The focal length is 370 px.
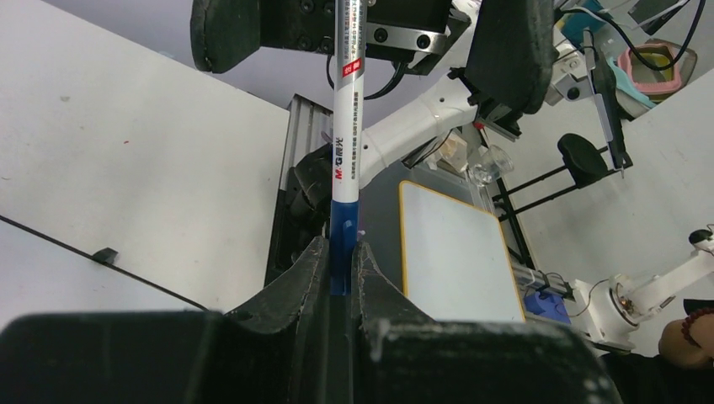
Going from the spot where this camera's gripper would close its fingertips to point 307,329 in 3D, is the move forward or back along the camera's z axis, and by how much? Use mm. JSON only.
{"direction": "back", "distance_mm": 66}

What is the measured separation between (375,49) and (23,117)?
20.10 inches

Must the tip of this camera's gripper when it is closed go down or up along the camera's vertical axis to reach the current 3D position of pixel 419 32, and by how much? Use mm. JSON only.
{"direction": "up", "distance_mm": 99}

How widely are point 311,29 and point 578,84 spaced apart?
73.6cm

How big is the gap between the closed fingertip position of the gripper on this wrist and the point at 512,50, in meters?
0.09

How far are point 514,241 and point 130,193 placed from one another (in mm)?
2606

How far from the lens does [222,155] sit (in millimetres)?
590

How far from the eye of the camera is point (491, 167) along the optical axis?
0.98 metres

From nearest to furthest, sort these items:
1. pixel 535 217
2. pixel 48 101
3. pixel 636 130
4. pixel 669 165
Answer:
pixel 48 101 < pixel 669 165 < pixel 636 130 < pixel 535 217

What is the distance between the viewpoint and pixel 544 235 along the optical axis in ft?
8.18

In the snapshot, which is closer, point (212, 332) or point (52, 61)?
point (212, 332)

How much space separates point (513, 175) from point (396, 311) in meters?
2.90

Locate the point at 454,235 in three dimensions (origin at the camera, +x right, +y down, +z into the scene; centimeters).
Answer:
(21.2, 6.1, 77.8)

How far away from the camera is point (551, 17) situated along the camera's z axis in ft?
0.34

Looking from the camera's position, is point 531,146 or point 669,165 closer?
point 669,165

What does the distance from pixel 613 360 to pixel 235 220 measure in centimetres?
93.9

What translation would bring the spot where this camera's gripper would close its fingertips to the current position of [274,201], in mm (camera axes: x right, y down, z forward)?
(-125, -25, 446)

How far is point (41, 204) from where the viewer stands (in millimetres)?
411

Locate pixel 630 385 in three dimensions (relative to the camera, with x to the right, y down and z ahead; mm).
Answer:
(624, 407, 816)

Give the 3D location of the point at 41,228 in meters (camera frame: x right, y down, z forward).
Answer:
(-0.347, 0.024, 0.398)

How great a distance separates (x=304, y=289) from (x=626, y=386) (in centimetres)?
104.1

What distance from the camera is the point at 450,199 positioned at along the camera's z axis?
85.0 cm

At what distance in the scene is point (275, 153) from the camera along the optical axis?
65.6cm

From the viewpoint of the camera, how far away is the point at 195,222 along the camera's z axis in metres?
0.50

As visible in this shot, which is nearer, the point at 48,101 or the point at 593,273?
the point at 48,101

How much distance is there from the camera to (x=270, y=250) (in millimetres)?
543

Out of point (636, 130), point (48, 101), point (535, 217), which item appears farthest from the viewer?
point (535, 217)
